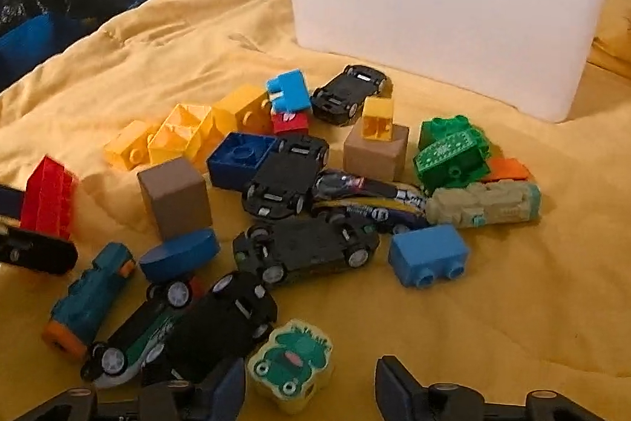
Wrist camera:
The span of the frog eraser from edge to edge is 32 millimetres.
Relative to the camera, the frog eraser sits at a depth of 161 millimetres.
